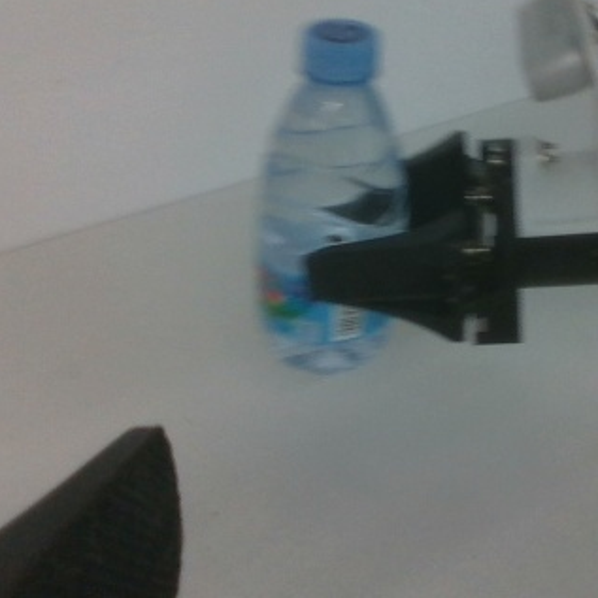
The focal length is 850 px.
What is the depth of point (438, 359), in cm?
51.4
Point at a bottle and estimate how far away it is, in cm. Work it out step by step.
Position in the image: (325, 219)
Endpoints: (310, 368), (360, 21)
Apparent span = √((360 − 310)² + (368 − 21)²) = 351 px
Physical span ≈ 14.9 cm
Distance from the camera = focal length × physical span ÷ apparent span = 850 × 14.9 ÷ 351 = 36.1 cm
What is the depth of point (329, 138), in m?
0.346
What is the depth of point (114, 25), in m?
0.560
